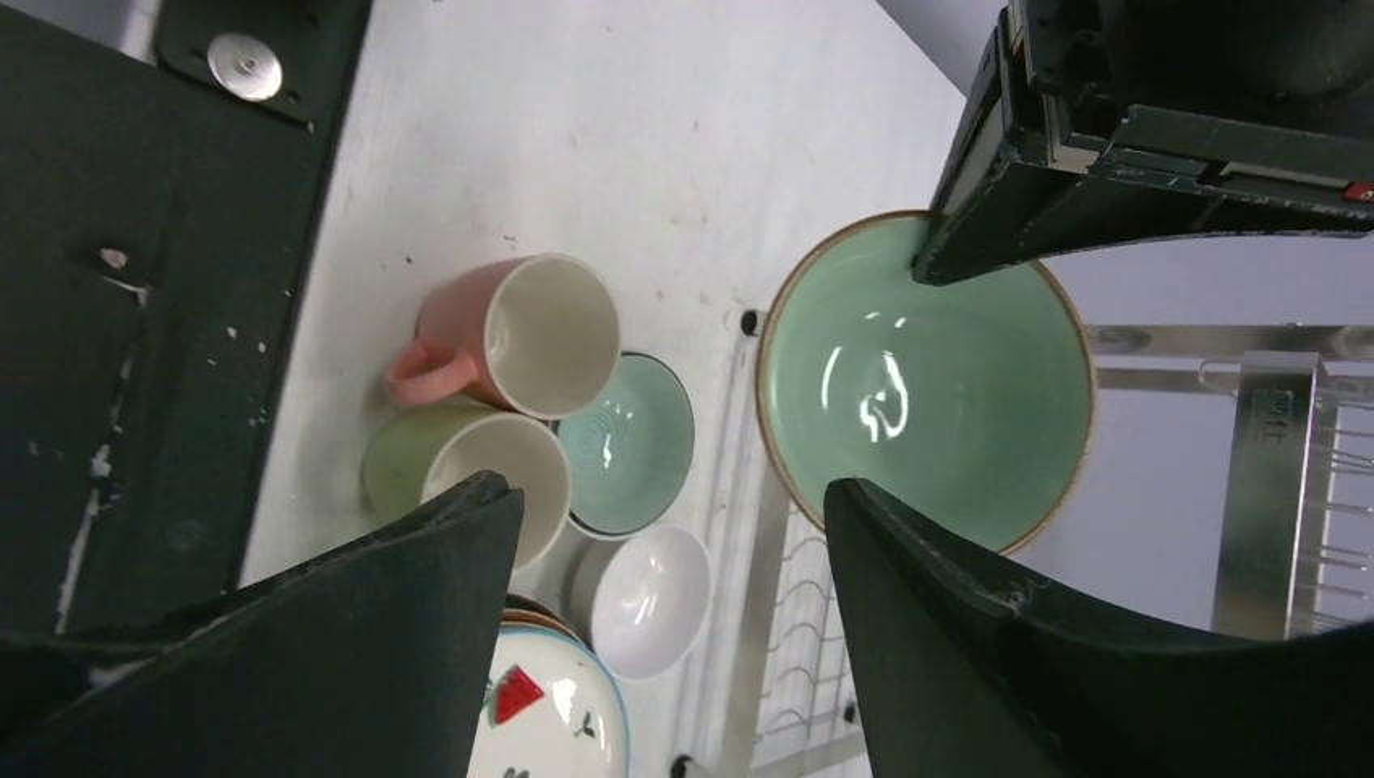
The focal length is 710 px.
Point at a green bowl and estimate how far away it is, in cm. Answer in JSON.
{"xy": [927, 384], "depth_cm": 26.7}
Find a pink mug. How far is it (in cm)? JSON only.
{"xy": [517, 324], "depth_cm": 41.8}
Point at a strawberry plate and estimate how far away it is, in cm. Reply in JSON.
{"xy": [551, 722], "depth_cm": 42.4}
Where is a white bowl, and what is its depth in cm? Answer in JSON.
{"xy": [642, 579], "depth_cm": 53.3}
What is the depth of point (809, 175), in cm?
65.2
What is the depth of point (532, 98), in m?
0.45
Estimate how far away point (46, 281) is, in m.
0.29
